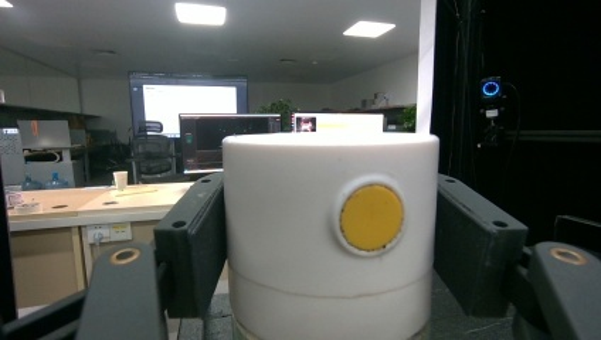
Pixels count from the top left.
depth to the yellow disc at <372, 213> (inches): 2.4
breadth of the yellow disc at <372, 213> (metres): 0.013
